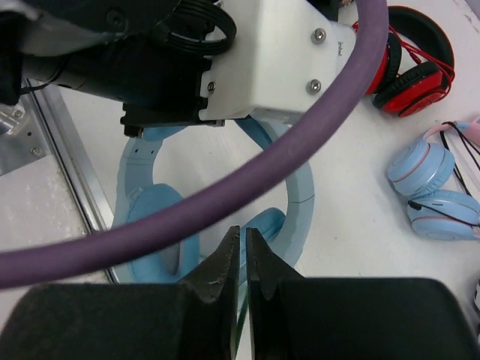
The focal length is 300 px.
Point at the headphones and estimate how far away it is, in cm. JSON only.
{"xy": [440, 214], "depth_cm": 36.7}
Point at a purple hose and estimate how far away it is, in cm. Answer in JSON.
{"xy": [102, 250], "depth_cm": 5.6}
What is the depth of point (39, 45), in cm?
8.2
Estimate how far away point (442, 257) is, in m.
0.428
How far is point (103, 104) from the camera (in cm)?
44.3
